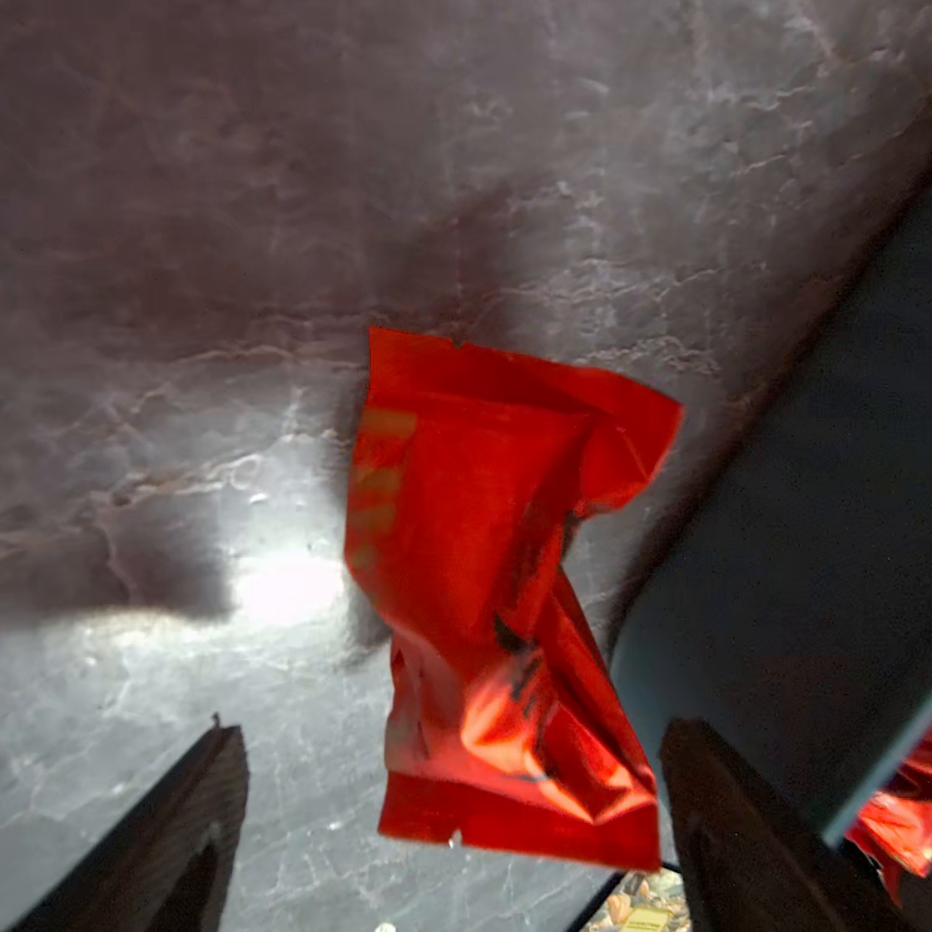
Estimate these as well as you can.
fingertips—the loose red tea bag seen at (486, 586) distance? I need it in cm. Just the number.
3.1
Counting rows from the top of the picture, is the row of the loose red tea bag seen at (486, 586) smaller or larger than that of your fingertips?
smaller
